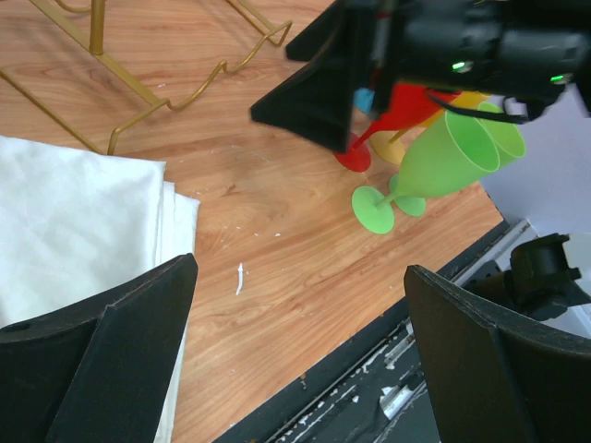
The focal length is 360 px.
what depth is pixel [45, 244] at About 27.6 cm.
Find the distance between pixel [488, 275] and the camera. About 57.0 cm.
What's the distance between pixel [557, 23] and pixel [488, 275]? About 44.0 cm.
